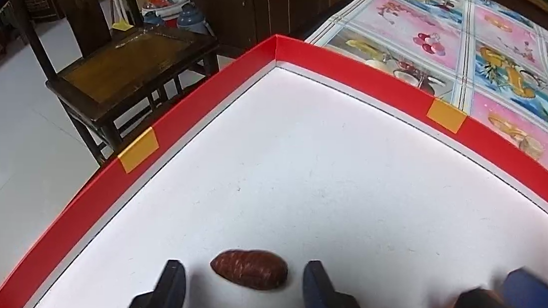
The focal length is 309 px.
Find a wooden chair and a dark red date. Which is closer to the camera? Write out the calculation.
Wooden chair: at (133, 70), depth ≈ 77.3 cm
Dark red date: at (250, 276), depth ≈ 12.6 cm
Comparison: 12.6 < 77.3
Closer to the camera: dark red date
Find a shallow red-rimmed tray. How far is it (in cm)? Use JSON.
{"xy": [198, 120], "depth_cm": 18.4}
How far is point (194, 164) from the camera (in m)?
0.176
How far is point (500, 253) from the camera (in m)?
0.130
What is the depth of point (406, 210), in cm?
15.1
